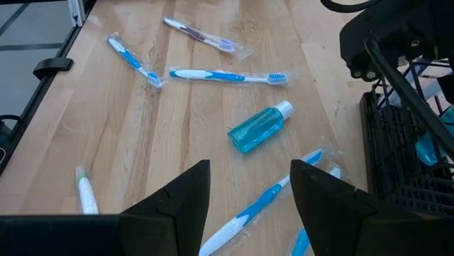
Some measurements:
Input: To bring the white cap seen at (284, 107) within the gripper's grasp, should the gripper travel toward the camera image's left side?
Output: no
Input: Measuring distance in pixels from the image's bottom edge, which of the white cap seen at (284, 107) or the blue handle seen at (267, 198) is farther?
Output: the white cap
